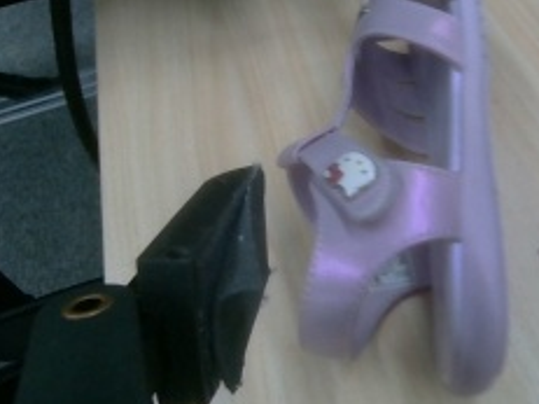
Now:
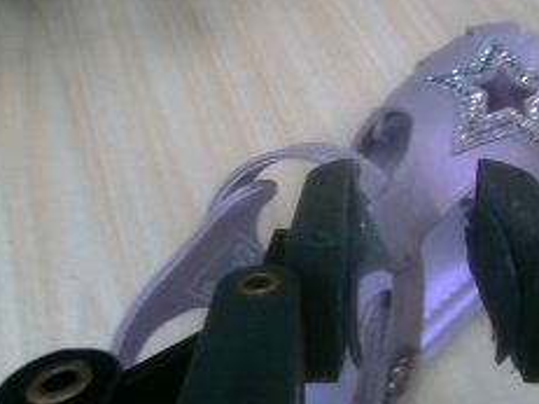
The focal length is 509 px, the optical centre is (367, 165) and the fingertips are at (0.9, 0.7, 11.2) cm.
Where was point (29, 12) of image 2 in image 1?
[213, 19]
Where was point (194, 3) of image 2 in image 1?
[344, 16]
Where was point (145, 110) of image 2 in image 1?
[306, 95]
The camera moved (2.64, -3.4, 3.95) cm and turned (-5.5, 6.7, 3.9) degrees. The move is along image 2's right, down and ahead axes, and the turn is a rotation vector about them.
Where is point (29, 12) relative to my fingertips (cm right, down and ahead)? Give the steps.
In image 1: (213, 19)
Lens distortion: small
Corrected for the turn = (213, 19) rotated by (5.5, -6.7, -3.9) degrees = (127, -30)
Disparity in x = 127 − 29 = 98 px
Pixels from centre = 127 − 367 = -240 px
Depth = (focal length × move right − pixels from centre × move ahead) / disparity = (509 × 2.64 − (-240) × 3.95) / 98 = (1343.76 − (-948)) / 98 = 2291.76 / 98 = 23.4 cm
Right of the camera ≈ -15.7 cm
Down from the camera ≈ -7.1 cm
Offset = (right, down, depth) − fingertips = (-15.7, -7.1, 23.4) − (0.9, 0.7, 11.2) = (-16.6, -7.8, 12.2) cm
Between the fingers? no
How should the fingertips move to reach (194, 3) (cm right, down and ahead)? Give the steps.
In image 1: (344, 16)
Lens distortion: small
Corrected for the turn = (344, 16) rotated by (5.5, -6.7, -3.9) degrees = (270, -37)
Disparity in x = 270 − 194 = 76 px
Pixels from centre = 270 − 367 = -97 px
Depth = (focal length × move right − pixels from centre × move ahead) / disparity = (509 × 2.64 − (-97) × 3.95) / 76 = (1343.76 − (-383.15)) / 76 = 1726.91 / 76 = 22.7 cm
Right of the camera = (x − centre x) × depth / focal length = (194 − 367) × 22.7 / 509 = -7.7 cm
Down from the camera = (y − centre y) × depth / focal length = (3 − 165) × 22.7 / 509 = -7.2 cm
Offset = (right, down, depth) − fingertips = (-7.7, -7.2, 22.7) − (0.9, 0.7, 11.2) = (-8.6, -7.9, 11.5) cm
Between the fingers? no
